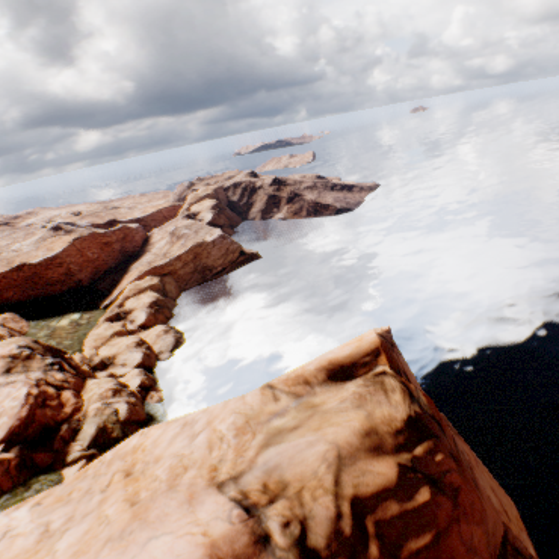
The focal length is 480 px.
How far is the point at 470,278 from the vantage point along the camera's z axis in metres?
63.5

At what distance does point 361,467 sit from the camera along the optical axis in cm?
1327

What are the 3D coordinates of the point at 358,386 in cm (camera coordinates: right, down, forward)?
(265, 338, 1573)

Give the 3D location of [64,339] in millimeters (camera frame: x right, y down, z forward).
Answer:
(-28266, 7619, 72430)

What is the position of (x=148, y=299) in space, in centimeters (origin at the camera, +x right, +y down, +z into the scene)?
(-1837, 263, 7564)

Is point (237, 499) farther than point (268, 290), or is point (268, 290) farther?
point (268, 290)

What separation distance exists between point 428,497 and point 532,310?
4681 centimetres

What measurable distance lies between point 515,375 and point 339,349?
33196mm

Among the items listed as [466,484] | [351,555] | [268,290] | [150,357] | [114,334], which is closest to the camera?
[351,555]

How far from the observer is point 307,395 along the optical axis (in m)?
15.7

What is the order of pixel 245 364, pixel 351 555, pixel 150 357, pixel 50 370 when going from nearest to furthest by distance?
pixel 351 555, pixel 50 370, pixel 245 364, pixel 150 357

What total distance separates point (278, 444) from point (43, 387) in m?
42.4

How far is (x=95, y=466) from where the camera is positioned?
16000 millimetres

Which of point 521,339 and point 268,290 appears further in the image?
point 268,290

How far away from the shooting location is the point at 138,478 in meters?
14.5

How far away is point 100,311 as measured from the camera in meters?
81.6

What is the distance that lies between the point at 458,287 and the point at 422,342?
44.8 feet

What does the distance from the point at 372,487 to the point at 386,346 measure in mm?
6082

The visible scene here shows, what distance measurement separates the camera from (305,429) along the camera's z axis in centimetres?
1442

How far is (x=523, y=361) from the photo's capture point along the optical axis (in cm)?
4469

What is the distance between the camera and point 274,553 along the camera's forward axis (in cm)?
1123

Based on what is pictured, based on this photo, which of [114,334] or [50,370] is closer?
[50,370]

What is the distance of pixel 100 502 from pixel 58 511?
1.21m
